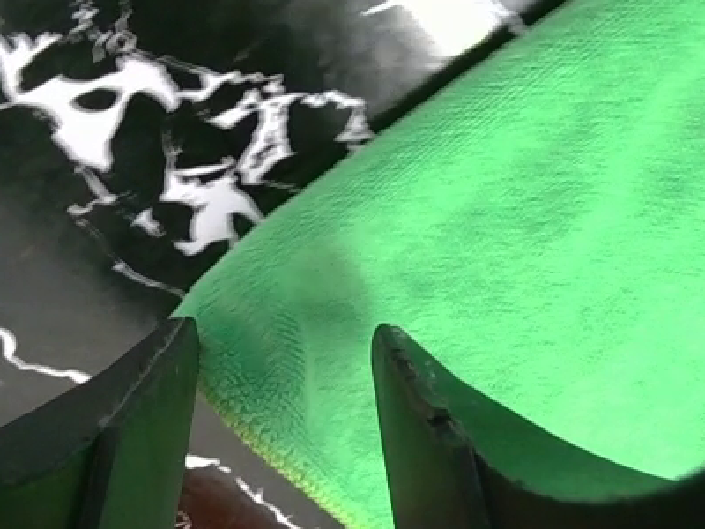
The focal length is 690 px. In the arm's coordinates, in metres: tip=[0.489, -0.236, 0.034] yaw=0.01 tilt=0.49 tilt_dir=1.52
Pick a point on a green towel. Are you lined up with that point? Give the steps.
Green towel: pixel (610, 221)
Where the gripper would land: (284, 331)
Error right in the picture ≈ 0.071 m
Error up in the picture ≈ 0.024 m
Picture right, in the arm's axes = (cos(yaw), sin(yaw)) = (cos(0.01), sin(0.01)) = (1.000, 0.010)
Picture up, in the arm's axes = (-sin(yaw), cos(yaw)) = (-0.010, 1.000)
Move = error right * picture right + error up * picture up = 0.071 * (1.000, 0.010) + 0.024 * (-0.010, 1.000) = (0.071, 0.025) m
Target = tip + move = (0.489, -0.236) + (0.071, 0.025) = (0.560, -0.211) m
Length of the move = sqrt(0.071^2 + 0.025^2) = 0.075 m
Lined up (within 0.02 m)? 0.075 >= 0.02, so no
